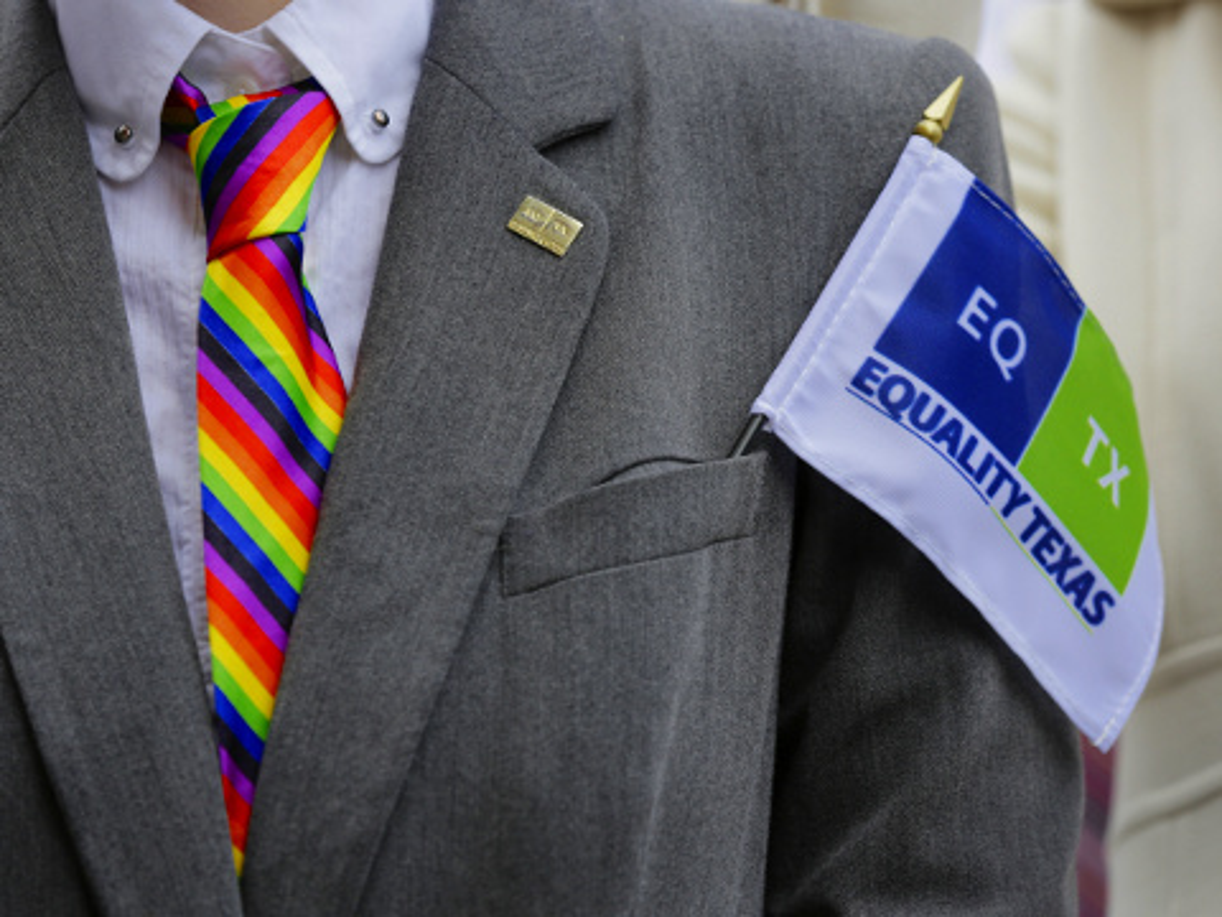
Would the tie knot go between two walls 10 cm apart? Answer yes or no. -> Yes.
From the camera, how far is the white flag fabric (cm)? Digits only. -> 102.1
What is the maximum extent of the gold lapel pin (cm)? Digits only. -> 2.1
The rainbow striped tie is how far from the camera (cm)? Digits only. -> 98.0
